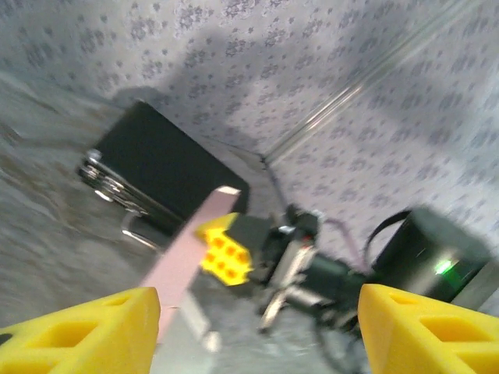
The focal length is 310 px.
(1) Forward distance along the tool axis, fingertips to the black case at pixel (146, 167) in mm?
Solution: 383 millimeters
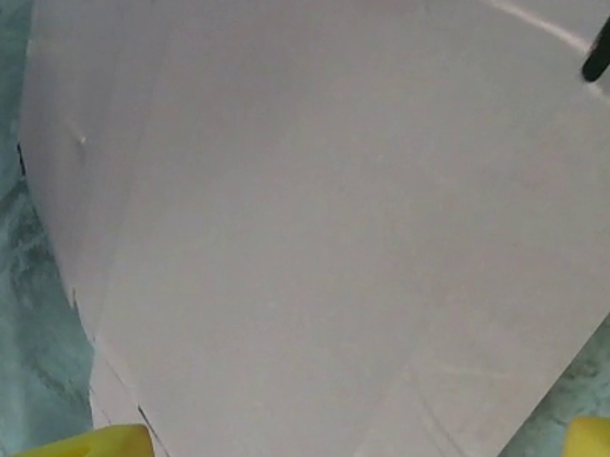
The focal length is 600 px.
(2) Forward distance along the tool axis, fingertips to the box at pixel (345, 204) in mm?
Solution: 88 millimeters
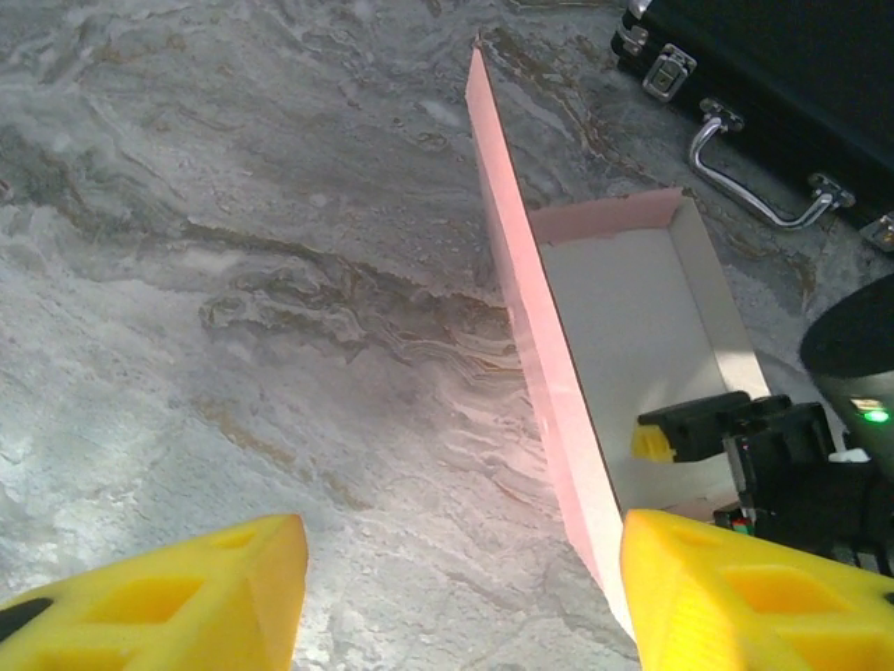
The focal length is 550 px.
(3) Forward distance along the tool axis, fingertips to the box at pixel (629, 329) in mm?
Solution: 271 millimeters
